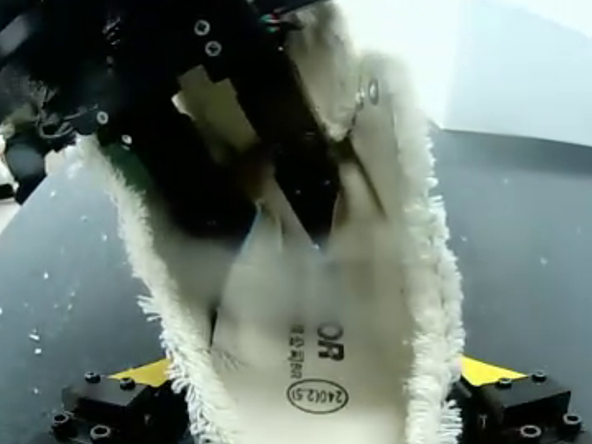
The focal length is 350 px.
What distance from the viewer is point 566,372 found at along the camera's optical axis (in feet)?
0.35

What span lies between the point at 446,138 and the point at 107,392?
12.47 inches

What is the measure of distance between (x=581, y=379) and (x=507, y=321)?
1.88 inches

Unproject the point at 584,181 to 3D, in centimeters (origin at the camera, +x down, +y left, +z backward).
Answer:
(-4.2, -27.1, -24.4)

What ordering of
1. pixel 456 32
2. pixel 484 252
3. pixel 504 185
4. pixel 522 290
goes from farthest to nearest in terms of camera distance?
pixel 456 32 > pixel 504 185 > pixel 484 252 > pixel 522 290

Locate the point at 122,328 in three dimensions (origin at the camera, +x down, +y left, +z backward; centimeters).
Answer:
(4.6, 7.8, -13.6)

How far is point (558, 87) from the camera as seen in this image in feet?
0.92

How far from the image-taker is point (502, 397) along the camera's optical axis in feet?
0.20

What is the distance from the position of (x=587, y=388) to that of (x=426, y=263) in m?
0.11

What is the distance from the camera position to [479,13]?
0.24 metres

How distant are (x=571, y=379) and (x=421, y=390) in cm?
10.2

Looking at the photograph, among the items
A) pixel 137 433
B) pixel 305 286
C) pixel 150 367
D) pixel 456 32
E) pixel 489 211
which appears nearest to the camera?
pixel 137 433

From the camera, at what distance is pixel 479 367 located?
0.08m

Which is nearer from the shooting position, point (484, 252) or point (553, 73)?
point (484, 252)

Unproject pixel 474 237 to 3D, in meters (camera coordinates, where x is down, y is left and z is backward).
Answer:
(0.008, -0.103, -0.182)

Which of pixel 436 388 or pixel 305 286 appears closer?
pixel 436 388

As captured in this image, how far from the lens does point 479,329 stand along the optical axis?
131 millimetres

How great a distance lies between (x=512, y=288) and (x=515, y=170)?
15.1cm

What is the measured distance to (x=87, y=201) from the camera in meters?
0.22

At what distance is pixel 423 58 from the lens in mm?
337

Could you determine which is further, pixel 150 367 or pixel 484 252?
pixel 484 252

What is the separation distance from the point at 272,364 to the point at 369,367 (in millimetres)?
29

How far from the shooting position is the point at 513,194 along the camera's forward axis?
219 mm
